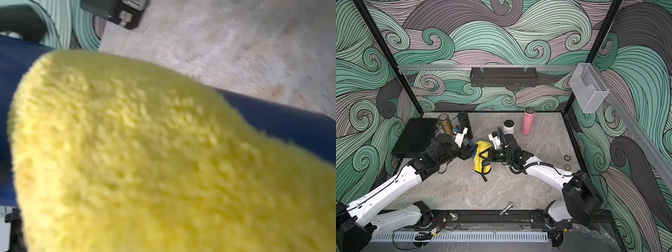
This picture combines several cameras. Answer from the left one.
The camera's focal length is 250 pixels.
From where the camera is, is the surface at [190, 64] the more distant one compared to the surface at [20, 45]?
Yes.
Can you tell how far the surface at [3, 226] is from the camera? I need it in centimeters. Tell me briefly.
34.7 cm, roughly.
From the camera, how far is the surface at [275, 22]? I need it in centimeters. Tell me briefly.
Somewhere near 27.9 cm.
distance camera the surface at [64, 23]
I need it in centimeters. Answer in a sentence.
That's 57.0 cm.
What is the depth value of the surface at [194, 60]? I need it in centimeters. Answer in a sentence.
The surface at [194, 60] sits about 35.4 cm away.
What depth would a depth sensor at the camera report for the surface at [85, 97]? I need it in centimeters. Answer in a sentence.
It's roughly 5.5 cm from the lens.
Report the point-to-point distance between the surface at [3, 226] and the surface at [275, 22]. I need it in centimeters. Answer in a sentence.
They're about 43.3 cm apart.
